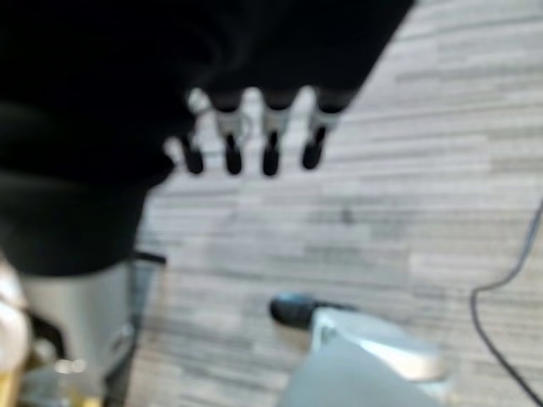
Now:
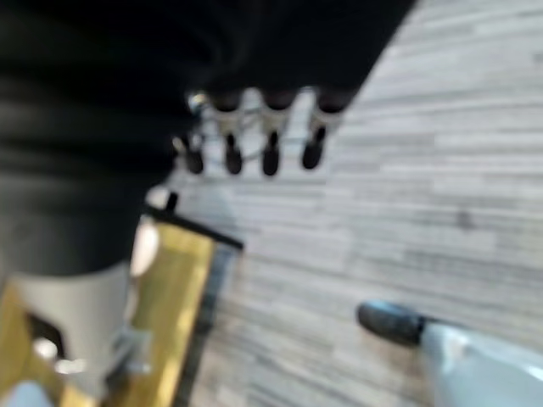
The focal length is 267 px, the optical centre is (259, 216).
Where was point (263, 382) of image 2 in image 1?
[191, 390]
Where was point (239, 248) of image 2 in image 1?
[162, 262]
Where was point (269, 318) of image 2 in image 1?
[194, 327]
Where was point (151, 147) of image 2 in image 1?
on the gripper
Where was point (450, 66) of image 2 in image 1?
hidden
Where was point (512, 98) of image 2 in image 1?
[376, 113]
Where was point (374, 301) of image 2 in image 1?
[282, 295]
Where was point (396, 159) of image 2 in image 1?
[294, 168]
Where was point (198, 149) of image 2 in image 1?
on the gripper
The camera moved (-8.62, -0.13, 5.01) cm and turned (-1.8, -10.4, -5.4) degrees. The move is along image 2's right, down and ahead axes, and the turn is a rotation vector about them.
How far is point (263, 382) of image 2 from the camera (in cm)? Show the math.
In image 1: (191, 390)
Lens distortion: small
Without the rotation = (191, 390) rotated by (1.8, 10.4, 5.4) degrees = (227, 368)
Parallax in x = 227 - 263 = -36 px
Pixels from centre = 227 - 259 = -32 px
Depth = (focal length * move right - pixels from centre * move ahead) / parallax = (267 * (-8.62) - (-32) * 5.01) / (-36) = (-2301.54 - (-160.32)) / (-36) = -2141.22 / (-36) = 59.5 cm
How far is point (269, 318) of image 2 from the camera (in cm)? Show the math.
In image 1: (194, 327)
Lens distortion: small
Without the rotation = (194, 327) rotated by (1.8, 10.4, 5.4) degrees = (235, 310)
Parallax in x = 235 - 269 = -34 px
Pixels from centre = 235 - 259 = -24 px
Depth = (focal length * move right - pixels from centre * move ahead) / parallax = (267 * (-8.62) - (-24) * 5.01) / (-34) = (-2301.54 - (-120.24)) / (-34) = -2181.3 / (-34) = 64.2 cm
